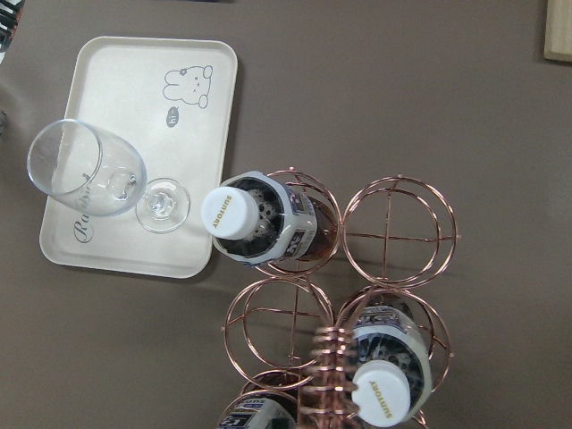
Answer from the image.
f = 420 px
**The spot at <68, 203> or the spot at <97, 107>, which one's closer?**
It looks like the spot at <68, 203> is nearer.

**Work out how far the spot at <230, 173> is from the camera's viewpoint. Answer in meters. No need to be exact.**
About 0.52 m from the camera.

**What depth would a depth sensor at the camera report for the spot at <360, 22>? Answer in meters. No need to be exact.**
0.54 m or so.

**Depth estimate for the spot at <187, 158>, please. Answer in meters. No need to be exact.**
Maybe 0.53 m.

